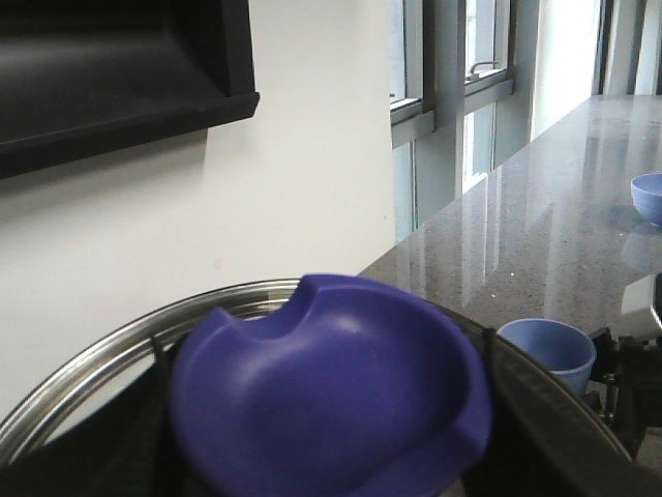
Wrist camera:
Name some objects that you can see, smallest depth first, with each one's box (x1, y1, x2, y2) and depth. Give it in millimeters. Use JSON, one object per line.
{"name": "blue bowl", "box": [171, 274, 491, 497], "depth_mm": 89}
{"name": "black shelf", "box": [0, 0, 259, 177], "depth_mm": 379}

